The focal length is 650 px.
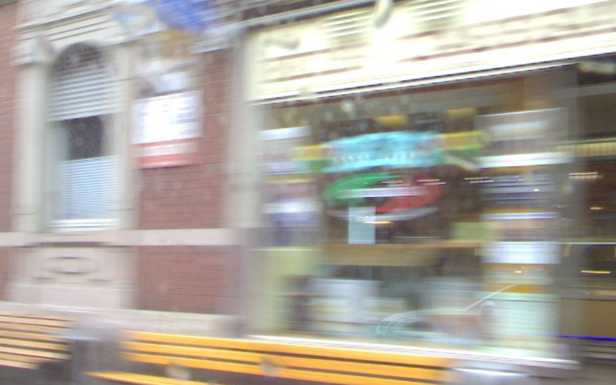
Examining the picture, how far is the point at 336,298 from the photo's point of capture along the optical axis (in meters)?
6.02

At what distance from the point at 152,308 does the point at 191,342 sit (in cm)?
68

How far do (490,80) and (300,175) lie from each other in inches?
77.9

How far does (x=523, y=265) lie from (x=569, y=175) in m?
0.85

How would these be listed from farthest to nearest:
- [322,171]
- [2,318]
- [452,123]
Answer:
[452,123], [2,318], [322,171]

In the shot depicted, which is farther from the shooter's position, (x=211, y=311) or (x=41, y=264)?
(x=41, y=264)

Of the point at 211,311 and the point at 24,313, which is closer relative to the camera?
the point at 211,311

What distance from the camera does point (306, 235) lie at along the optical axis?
5.62 meters

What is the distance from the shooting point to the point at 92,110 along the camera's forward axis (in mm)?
7038

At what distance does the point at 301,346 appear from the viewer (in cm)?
531

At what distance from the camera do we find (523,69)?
502 cm

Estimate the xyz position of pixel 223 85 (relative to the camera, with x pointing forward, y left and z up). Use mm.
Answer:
(6158, 815, 967)

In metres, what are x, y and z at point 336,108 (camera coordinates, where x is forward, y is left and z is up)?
(6.25, -0.24, 0.75)

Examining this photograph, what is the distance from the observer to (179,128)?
628cm

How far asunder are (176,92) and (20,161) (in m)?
2.30

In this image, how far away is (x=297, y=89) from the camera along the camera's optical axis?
18.8 feet

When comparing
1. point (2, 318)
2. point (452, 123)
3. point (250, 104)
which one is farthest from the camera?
point (452, 123)

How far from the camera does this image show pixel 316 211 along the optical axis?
6303 mm

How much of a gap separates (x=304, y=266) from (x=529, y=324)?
211cm

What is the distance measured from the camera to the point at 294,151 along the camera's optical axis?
5.78 m

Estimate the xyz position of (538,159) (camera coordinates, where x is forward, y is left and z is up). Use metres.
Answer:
(4.96, -1.64, 0.22)

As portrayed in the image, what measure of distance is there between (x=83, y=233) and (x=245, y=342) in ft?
8.07

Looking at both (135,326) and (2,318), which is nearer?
(135,326)
